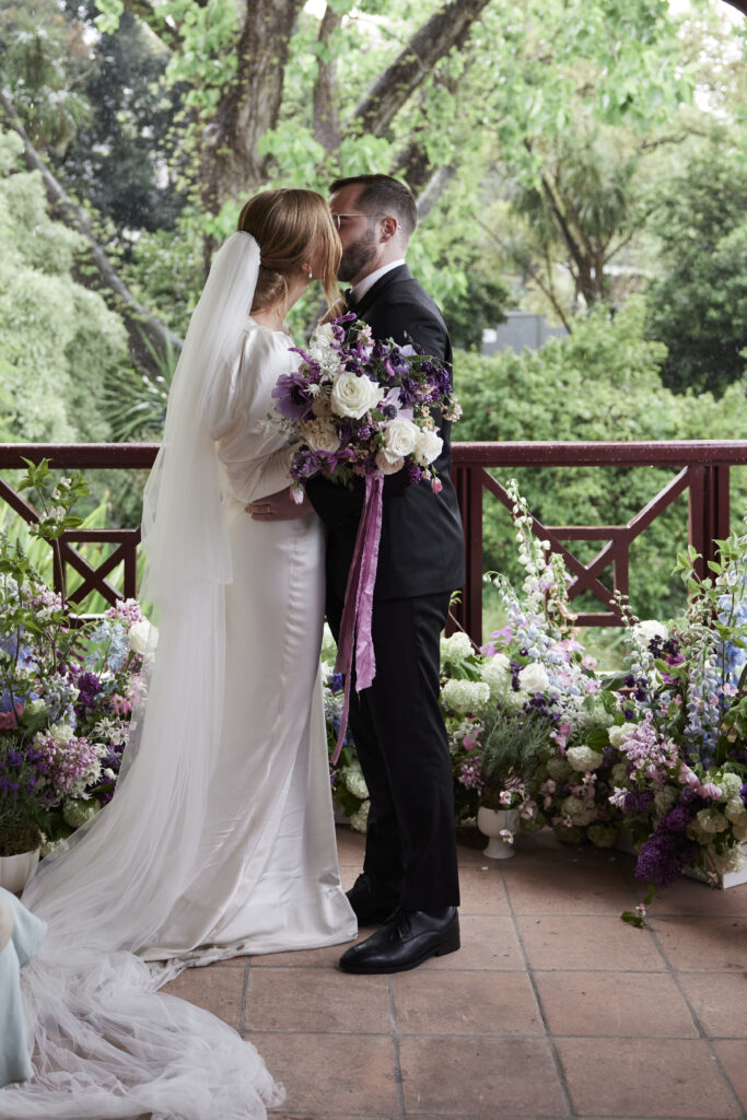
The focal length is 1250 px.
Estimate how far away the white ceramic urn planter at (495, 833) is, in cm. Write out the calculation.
Edges: (497, 809), (497, 860)
Real size ≈ 14.3 cm
Apparent size = 860 - 809 = 51 px
Distance = focal length * real size / apparent size = 1250 * 14.3 / 51 = 350.5 cm
